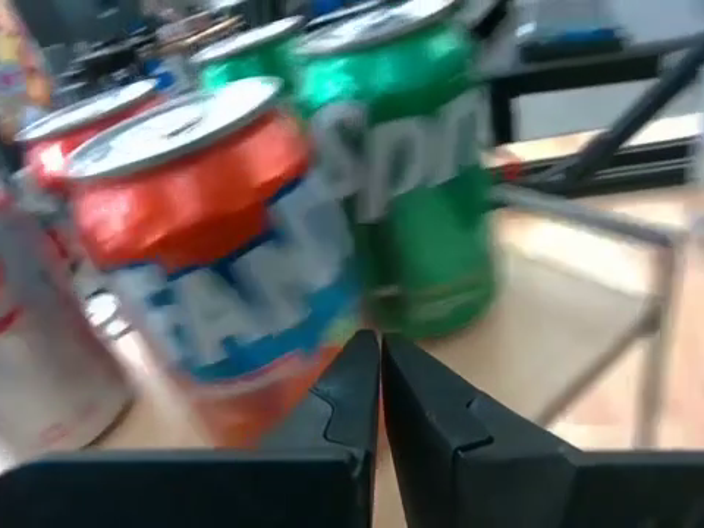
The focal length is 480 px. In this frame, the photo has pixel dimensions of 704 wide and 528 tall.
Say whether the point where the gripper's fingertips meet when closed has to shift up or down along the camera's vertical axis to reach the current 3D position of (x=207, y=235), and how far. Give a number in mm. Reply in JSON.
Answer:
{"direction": "up", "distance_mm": 27}

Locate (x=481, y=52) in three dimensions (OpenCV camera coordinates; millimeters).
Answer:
(233, -381, 863)

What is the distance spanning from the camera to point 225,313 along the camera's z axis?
12.7 centimetres

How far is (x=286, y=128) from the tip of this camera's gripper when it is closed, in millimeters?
64

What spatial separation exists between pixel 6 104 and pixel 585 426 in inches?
200.29

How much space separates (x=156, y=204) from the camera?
0.372 feet

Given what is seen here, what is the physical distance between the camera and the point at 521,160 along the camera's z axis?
585 millimetres

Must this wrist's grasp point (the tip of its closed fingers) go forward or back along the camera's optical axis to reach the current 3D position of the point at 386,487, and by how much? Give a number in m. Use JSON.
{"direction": "forward", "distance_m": 0.046}

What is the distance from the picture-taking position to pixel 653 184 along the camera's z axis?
0.514 meters

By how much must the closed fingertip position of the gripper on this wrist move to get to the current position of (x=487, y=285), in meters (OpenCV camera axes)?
(0.049, -0.011, 0.085)

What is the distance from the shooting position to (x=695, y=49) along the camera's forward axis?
0.443 metres

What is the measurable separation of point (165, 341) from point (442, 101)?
11.0 cm

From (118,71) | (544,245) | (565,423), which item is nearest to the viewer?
(565,423)

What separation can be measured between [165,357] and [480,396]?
10.3 cm

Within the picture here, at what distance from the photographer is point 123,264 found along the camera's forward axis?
4.69 inches

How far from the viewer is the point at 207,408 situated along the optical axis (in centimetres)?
15.2

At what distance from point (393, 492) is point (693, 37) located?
807mm

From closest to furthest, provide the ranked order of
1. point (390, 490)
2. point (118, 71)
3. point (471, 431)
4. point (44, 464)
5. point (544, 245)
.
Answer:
point (44, 464) → point (471, 431) → point (390, 490) → point (544, 245) → point (118, 71)

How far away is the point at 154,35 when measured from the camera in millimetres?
3639

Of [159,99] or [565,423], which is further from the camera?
[565,423]

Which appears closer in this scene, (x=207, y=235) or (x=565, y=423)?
(x=207, y=235)

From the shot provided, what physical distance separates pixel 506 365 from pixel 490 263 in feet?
0.132

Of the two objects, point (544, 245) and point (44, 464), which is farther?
point (544, 245)

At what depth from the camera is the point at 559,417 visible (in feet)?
0.556

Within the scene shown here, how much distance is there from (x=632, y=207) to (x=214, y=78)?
452 mm

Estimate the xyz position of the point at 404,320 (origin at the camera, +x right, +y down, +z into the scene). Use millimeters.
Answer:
(21, 23, 194)

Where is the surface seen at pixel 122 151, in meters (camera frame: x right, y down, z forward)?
(-0.058, -0.028, 0.117)
